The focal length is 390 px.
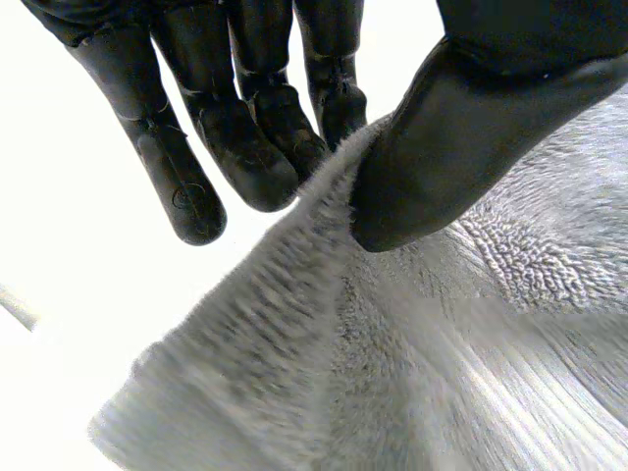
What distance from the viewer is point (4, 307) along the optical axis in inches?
21.70

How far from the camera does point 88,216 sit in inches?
22.17

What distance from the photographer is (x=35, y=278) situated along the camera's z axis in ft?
1.84

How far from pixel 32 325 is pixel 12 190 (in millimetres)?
191

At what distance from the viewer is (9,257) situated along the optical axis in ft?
1.76

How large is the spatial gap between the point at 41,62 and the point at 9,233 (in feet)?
0.76

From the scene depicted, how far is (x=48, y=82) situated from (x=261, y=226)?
0.33 meters

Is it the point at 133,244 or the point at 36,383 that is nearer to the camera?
the point at 36,383

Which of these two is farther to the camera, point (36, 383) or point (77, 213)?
point (77, 213)

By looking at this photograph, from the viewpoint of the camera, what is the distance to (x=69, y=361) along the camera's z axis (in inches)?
17.24

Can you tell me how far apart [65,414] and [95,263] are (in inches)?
10.72

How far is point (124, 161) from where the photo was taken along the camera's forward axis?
559mm

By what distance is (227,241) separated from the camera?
52.2 cm

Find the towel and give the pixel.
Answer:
[442, 373]

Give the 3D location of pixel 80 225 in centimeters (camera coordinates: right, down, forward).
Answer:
(-34.4, -2.0, 56.2)

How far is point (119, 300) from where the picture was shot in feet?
1.65

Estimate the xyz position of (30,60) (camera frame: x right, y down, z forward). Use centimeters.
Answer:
(-35.4, -22.3, 47.6)
